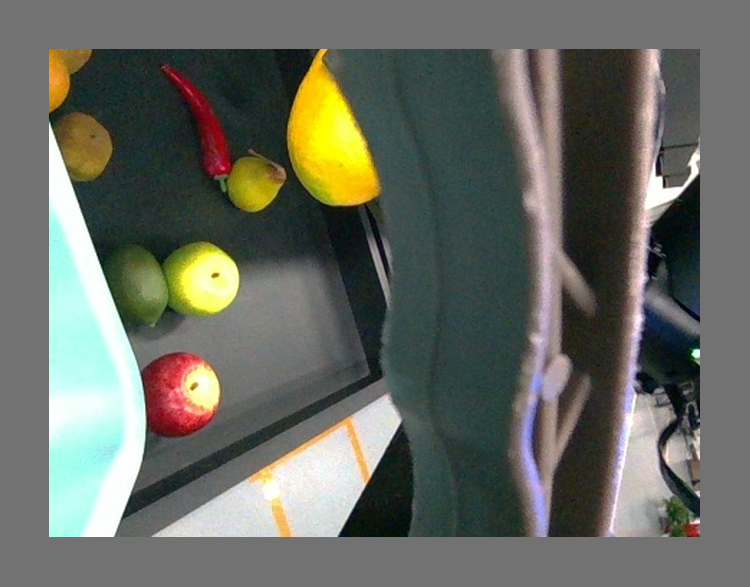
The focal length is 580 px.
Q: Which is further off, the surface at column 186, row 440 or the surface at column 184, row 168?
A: the surface at column 184, row 168
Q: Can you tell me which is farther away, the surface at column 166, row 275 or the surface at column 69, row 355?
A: the surface at column 166, row 275
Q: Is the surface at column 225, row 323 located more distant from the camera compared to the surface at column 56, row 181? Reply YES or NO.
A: YES
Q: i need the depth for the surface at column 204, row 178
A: 71.8cm
